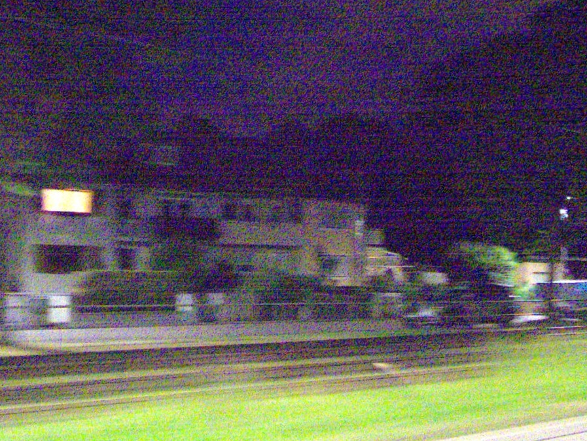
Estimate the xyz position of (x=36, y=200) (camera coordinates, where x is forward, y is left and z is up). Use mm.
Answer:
(28542, 11807, 918)

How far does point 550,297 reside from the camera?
84.6ft

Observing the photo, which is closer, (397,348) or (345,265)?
(397,348)

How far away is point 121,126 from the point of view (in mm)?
14856

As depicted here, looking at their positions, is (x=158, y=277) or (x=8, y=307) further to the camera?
(x=158, y=277)

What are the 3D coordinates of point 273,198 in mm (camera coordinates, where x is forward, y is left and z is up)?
(36802, 1234, 1152)

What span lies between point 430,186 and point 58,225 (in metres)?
32.8

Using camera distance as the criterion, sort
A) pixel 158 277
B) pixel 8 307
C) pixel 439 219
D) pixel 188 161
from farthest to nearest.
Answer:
pixel 439 219
pixel 188 161
pixel 158 277
pixel 8 307

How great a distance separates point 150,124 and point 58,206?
15.9 meters

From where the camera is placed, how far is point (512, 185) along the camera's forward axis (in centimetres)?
2389

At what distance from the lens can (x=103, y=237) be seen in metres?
30.3

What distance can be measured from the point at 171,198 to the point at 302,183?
24.6ft

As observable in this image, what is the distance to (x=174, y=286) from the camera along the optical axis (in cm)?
2305

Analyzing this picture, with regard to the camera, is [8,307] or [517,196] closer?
[8,307]

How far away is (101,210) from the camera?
30.3 meters

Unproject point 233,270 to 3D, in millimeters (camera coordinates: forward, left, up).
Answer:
(31433, 2970, -2344)

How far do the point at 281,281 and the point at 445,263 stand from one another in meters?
14.3

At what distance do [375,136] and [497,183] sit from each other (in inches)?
1629

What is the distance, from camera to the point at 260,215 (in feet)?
114

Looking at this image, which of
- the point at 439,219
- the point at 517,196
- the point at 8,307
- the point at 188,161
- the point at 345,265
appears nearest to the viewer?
the point at 8,307

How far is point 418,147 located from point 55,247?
106ft

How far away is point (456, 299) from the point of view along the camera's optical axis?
2218cm

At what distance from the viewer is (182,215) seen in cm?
3161
